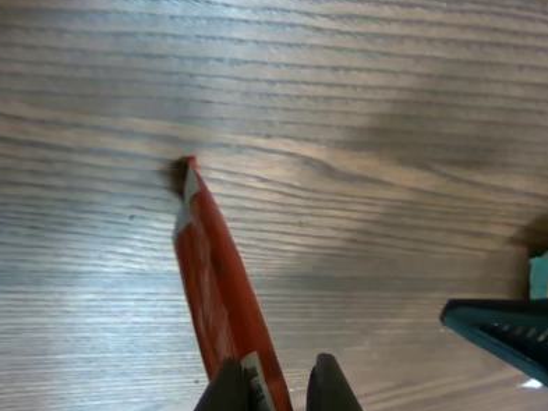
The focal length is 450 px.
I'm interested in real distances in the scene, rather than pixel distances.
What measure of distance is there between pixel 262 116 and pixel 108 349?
14.0 cm

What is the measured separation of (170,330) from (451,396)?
244 millimetres

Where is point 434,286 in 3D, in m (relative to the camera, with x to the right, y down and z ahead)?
(0.102, 0.052, 0.287)

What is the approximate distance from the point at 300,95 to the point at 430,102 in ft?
0.23

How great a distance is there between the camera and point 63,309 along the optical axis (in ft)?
0.68

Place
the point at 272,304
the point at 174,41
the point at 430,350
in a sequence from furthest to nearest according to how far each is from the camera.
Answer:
the point at 430,350
the point at 272,304
the point at 174,41

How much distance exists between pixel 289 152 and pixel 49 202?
105 mm

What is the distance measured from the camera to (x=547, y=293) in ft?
0.96

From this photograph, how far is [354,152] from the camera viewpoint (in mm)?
222

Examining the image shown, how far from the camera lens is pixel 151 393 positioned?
250 millimetres

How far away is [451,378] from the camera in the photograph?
34.2 centimetres

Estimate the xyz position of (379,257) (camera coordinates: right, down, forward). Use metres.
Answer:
(0.061, 0.030, 0.259)

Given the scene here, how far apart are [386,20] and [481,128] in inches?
3.36

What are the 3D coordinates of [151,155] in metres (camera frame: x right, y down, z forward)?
(-0.051, -0.021, 0.190)

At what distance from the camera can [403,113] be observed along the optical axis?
8.72 inches

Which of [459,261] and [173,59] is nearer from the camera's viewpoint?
[173,59]

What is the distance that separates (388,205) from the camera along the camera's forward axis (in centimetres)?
24.4

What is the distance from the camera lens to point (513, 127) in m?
0.25

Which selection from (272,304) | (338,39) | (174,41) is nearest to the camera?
(174,41)

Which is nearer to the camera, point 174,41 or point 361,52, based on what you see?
point 174,41

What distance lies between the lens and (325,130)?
0.21m

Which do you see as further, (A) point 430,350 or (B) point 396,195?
(A) point 430,350

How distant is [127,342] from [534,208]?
0.25 meters
